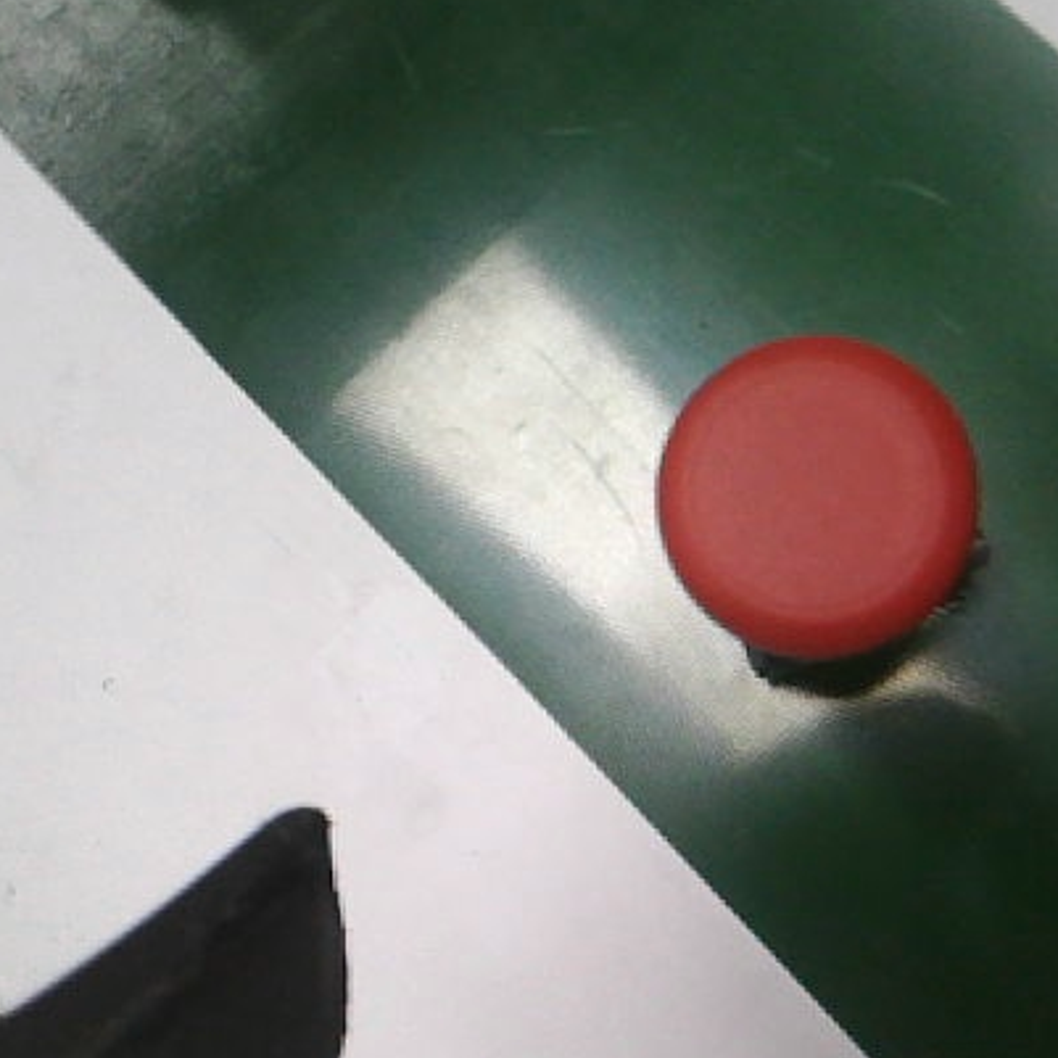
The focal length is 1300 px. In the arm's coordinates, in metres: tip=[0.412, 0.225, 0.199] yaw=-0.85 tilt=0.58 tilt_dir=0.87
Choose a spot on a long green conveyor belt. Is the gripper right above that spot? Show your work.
Long green conveyor belt: pixel (465, 199)
Going straight down, the gripper lands at: (816, 868)
Error right in the image ≈ -0.061 m
Error up in the image ≈ 0.123 m
Image right, in the arm's axes = (cos(yaw), sin(yaw)) = (cos(-0.85), sin(-0.85)) = (0.660, -0.751)
Image up, in the arm's axes = (-sin(yaw), cos(yaw)) = (0.751, 0.660)
Move = error right * image right + error up * image up = -0.061 * (0.660, -0.751) + 0.123 * (0.751, 0.660) = (0.052, 0.127) m
Goal = tip + move = (0.412, 0.225) + (0.052, 0.127) = (0.464, 0.352) m
Length of the move = sqrt(0.052^2 + 0.127^2) = 0.137 m
Lined up (within 0.02 m)? 0.137 >= 0.02, so no
